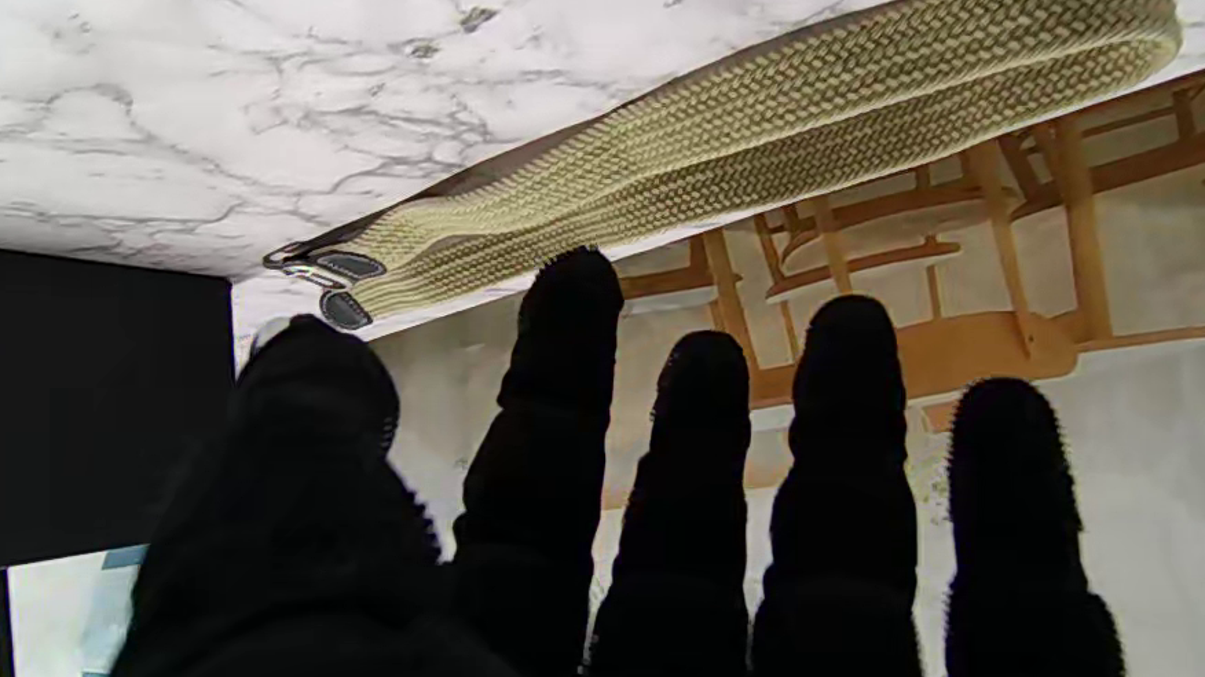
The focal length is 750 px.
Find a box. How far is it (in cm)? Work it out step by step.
Location: (19, 403)
Edge pixels: (22, 253), (22, 563)
Span in the image = 563 − 253 = 310 px
True span ≈ 14.3 cm
Distance from the camera = focal length × true span / span in the image = 750 × 14.3 / 310 = 34.6 cm
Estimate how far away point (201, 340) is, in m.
0.427
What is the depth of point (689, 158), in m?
0.308
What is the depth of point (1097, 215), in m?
0.561
